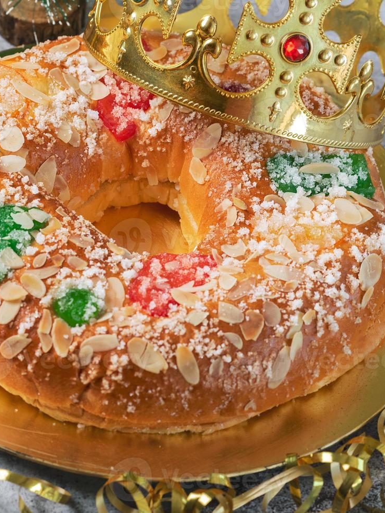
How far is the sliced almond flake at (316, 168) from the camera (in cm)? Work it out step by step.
Opposite edges: (299, 169), (339, 169)
True size: about 2.1 cm
Apparent size = 339 - 299 = 40 px
Focal length: about 1330 px
Depth = focal length * true size / apparent size = 1330 * 2.1 / 40 = 69.8 cm
